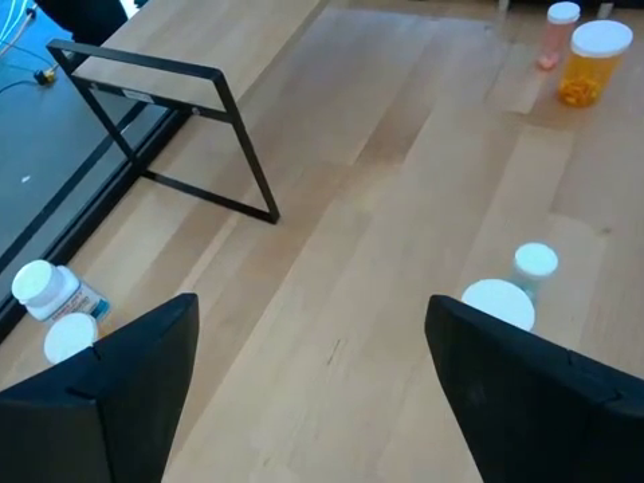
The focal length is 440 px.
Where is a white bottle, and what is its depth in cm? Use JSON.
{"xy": [48, 289], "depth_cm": 37.8}
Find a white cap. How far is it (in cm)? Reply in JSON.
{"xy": [604, 35], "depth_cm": 38.8}
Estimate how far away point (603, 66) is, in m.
0.393
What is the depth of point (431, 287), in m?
0.373
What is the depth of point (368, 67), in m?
0.545
